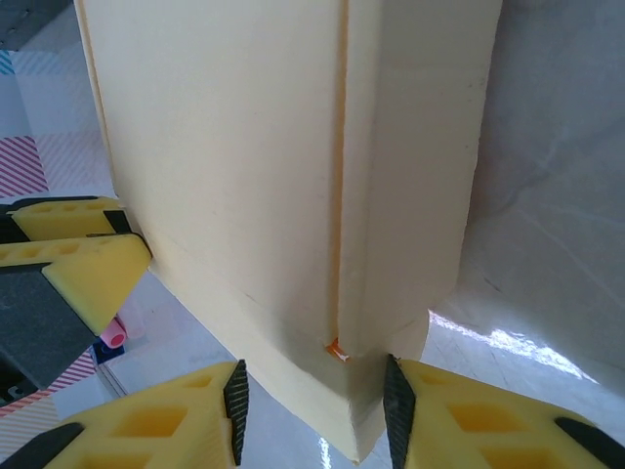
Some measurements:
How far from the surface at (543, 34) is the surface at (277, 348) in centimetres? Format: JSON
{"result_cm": 9.6}
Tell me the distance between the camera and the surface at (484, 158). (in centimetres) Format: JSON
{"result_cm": 9.3}
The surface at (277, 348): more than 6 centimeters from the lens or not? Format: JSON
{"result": true}
